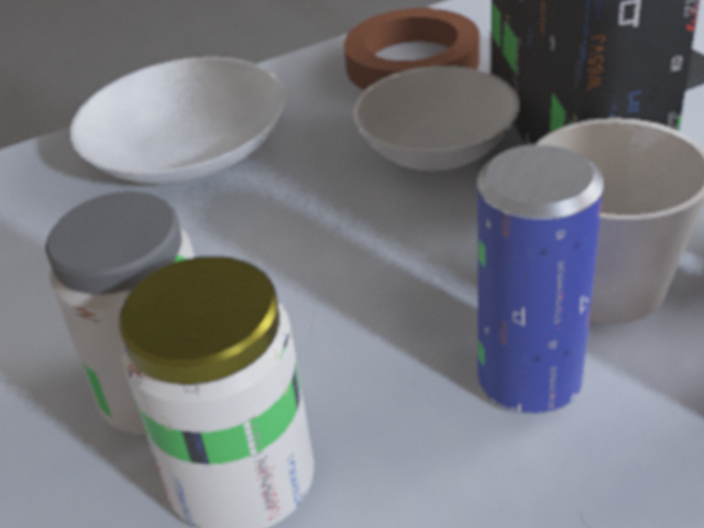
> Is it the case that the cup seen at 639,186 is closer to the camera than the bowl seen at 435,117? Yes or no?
yes
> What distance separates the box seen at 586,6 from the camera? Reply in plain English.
19.8 in, roughly.
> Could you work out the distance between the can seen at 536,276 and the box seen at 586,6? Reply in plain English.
It comes to 6.7 in.
